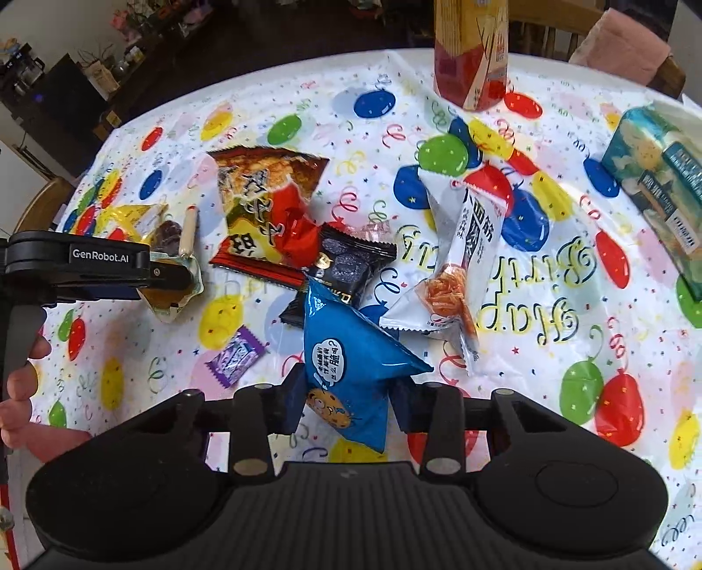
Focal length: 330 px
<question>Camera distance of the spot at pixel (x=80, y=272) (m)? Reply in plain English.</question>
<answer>Relative to the camera, the spot at pixel (x=80, y=272) sits at a depth of 0.12 m.</answer>
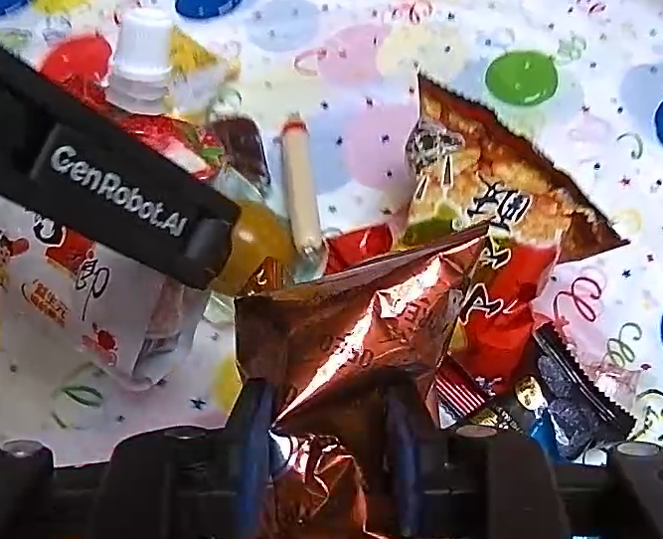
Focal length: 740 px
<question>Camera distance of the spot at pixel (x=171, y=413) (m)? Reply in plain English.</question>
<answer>Relative to the camera, the spot at pixel (x=171, y=413) sits at a depth of 0.28 m.</answer>
